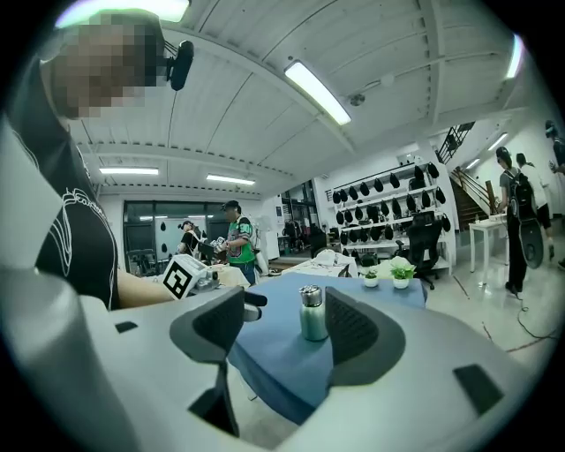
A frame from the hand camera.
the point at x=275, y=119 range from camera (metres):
1.77
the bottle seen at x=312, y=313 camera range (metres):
0.28
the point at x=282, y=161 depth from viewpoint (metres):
3.08
